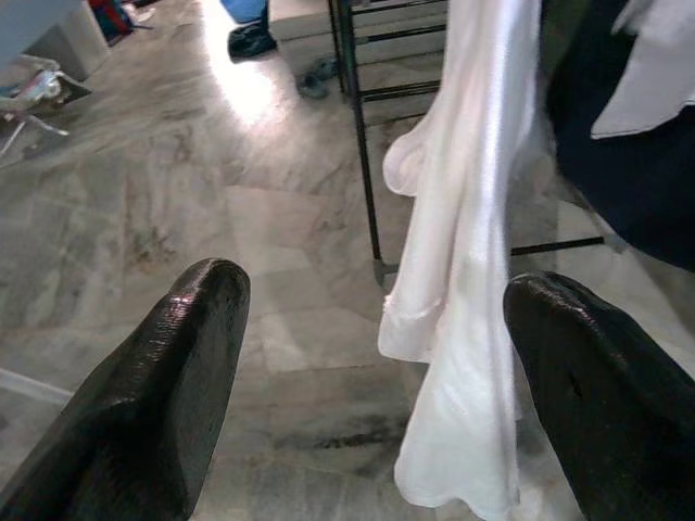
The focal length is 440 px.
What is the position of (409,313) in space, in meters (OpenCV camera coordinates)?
(0.062, 0.056, 0.455)

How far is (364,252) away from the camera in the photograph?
1.022 meters

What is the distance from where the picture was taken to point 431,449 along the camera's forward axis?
42.5 cm

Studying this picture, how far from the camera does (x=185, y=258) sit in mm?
1082

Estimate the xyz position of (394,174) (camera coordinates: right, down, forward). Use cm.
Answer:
(4.5, -8.6, 44.2)

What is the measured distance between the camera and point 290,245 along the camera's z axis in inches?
41.92

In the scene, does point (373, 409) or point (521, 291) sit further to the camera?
point (373, 409)

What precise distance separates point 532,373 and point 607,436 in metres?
0.024

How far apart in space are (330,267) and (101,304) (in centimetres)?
54.4

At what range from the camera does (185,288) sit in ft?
0.262

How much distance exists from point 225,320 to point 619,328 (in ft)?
0.227

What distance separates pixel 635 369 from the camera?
6.2 centimetres

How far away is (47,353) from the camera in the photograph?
3.128ft

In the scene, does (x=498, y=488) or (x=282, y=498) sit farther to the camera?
(x=282, y=498)

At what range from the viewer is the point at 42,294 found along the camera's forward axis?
3.508 feet

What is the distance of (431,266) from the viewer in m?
0.403

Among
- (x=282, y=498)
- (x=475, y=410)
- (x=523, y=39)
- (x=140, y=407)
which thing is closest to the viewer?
(x=140, y=407)

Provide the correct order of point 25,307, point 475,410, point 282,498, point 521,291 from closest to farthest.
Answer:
1. point 521,291
2. point 475,410
3. point 282,498
4. point 25,307

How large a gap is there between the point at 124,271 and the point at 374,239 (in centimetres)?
63.3

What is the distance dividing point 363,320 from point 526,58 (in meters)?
0.705

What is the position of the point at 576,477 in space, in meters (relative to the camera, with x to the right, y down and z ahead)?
(0.039, 0.037, 0.075)

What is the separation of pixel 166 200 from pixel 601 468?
51.72 inches
